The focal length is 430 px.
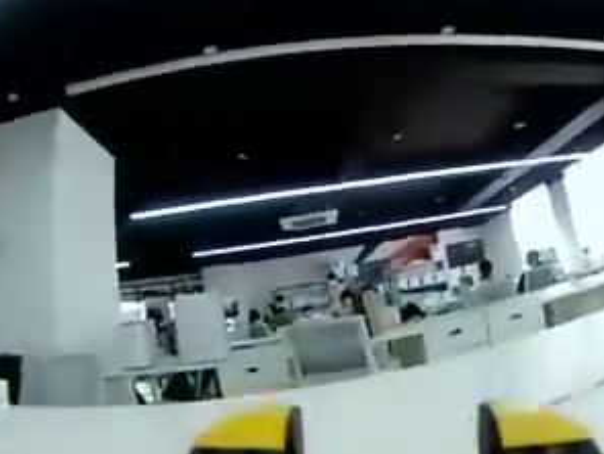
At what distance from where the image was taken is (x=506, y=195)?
4.960 meters

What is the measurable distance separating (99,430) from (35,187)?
7.616 ft

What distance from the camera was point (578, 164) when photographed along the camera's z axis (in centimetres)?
458.5

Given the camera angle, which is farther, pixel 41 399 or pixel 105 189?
pixel 105 189

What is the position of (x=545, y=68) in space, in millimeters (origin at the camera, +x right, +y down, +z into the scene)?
(2071, -1389, 3126)

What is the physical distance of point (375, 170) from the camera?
475.0 cm

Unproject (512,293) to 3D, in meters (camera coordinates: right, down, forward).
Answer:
(2.231, 0.742, 4.196)

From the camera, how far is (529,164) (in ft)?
15.449

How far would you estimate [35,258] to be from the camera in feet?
7.840

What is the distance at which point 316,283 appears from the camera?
16.408ft

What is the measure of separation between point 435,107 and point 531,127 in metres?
1.465

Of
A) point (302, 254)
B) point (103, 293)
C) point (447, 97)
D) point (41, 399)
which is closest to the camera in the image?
point (41, 399)

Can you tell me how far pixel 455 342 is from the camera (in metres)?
2.266

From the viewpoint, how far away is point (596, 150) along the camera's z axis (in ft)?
14.690

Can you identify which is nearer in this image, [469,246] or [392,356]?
[392,356]

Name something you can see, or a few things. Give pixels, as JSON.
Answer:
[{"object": "table", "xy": [394, 401]}]

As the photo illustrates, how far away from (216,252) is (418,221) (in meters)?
2.441

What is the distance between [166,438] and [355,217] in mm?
4460
